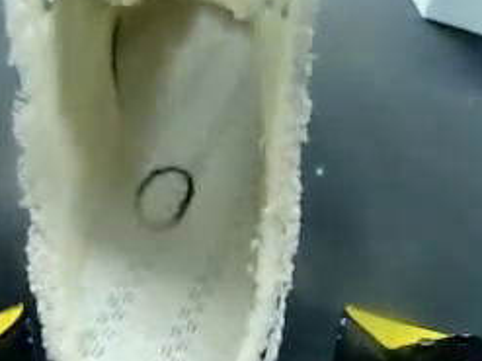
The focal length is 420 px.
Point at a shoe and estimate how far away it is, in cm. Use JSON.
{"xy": [159, 98], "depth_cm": 19.7}
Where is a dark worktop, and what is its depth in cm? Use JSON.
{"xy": [479, 160], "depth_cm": 19.6}
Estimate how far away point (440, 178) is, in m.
0.19
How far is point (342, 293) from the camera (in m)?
0.15
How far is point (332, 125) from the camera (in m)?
0.20
